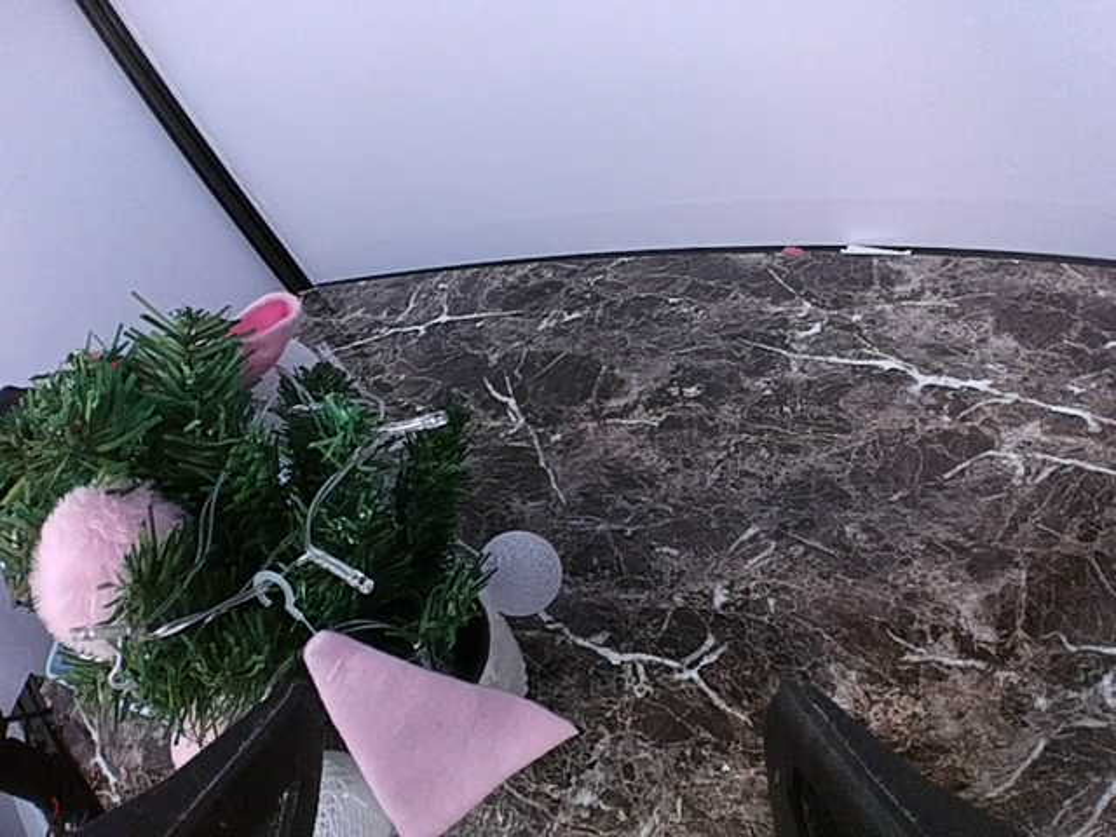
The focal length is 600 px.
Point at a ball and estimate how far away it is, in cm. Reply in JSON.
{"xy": [525, 565], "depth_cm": 33.6}
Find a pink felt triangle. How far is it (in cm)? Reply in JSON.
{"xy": [431, 740], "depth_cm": 17.9}
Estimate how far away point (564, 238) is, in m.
0.640
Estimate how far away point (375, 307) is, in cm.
71.6
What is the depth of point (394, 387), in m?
0.585
